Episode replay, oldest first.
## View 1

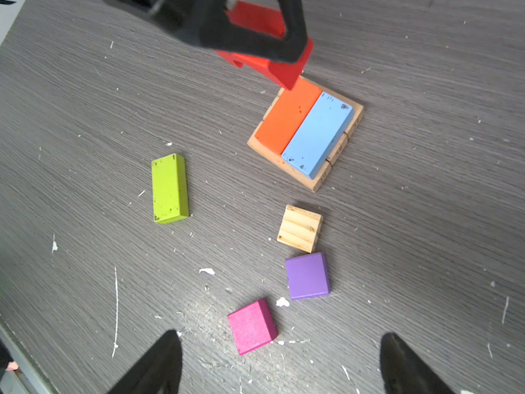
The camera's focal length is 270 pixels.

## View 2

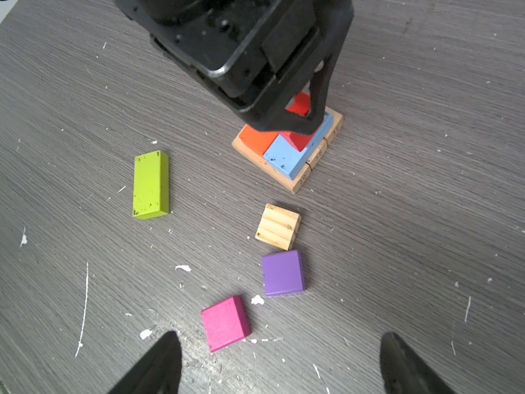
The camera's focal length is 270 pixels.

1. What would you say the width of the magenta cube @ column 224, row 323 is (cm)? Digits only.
3.3
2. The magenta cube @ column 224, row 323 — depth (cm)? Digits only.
20.9
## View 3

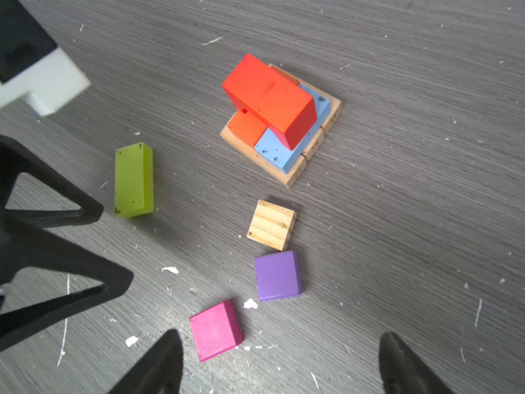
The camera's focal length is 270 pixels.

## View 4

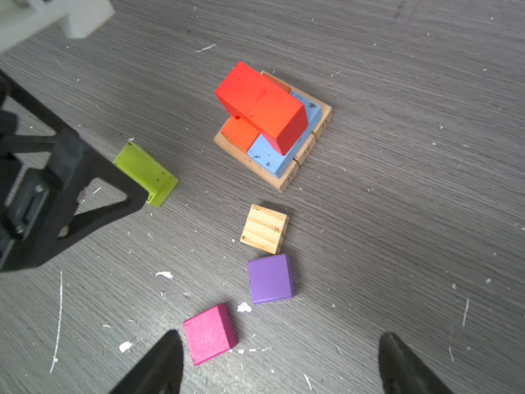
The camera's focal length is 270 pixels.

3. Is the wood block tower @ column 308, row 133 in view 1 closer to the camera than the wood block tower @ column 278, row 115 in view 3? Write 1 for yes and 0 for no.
0
